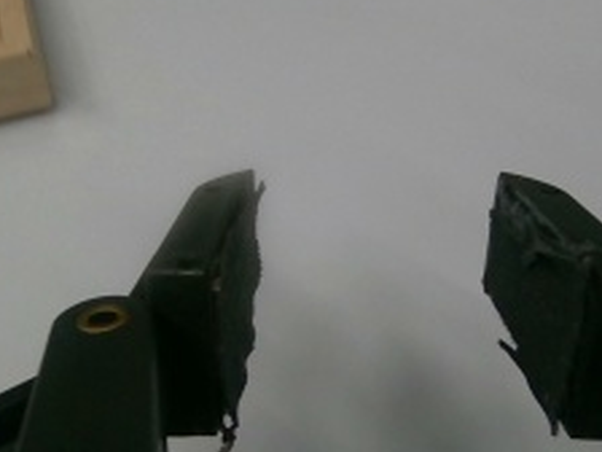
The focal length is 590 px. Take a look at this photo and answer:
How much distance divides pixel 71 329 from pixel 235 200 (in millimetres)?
34

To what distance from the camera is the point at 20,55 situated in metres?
0.196

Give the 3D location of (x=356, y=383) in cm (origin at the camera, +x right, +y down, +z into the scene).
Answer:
(1.5, 4.3, 16.2)

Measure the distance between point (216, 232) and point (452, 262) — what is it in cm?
12.0

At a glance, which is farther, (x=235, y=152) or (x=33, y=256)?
(x=235, y=152)

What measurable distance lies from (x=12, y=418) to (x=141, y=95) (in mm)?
177

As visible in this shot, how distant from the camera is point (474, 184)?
20.7 centimetres

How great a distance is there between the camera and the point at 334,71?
241 mm

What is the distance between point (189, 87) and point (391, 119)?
8.1 cm

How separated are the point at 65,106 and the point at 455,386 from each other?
0.565ft

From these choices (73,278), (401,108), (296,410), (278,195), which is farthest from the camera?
(401,108)

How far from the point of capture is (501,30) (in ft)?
0.860

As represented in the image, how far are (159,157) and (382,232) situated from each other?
0.275 ft

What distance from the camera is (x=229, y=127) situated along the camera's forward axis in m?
0.219

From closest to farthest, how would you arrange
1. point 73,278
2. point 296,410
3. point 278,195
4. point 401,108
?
1. point 296,410
2. point 73,278
3. point 278,195
4. point 401,108

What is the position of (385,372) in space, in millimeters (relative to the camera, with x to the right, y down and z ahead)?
(24, 41, 164)

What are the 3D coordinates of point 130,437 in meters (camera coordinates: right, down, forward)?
(-0.016, 0.020, 0.055)

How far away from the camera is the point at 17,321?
0.559ft

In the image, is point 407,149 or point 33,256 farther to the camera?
point 407,149

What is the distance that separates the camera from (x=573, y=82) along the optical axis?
242 mm

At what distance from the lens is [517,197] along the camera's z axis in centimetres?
9.4

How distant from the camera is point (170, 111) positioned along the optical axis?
0.733 ft

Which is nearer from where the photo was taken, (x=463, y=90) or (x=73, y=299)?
(x=73, y=299)
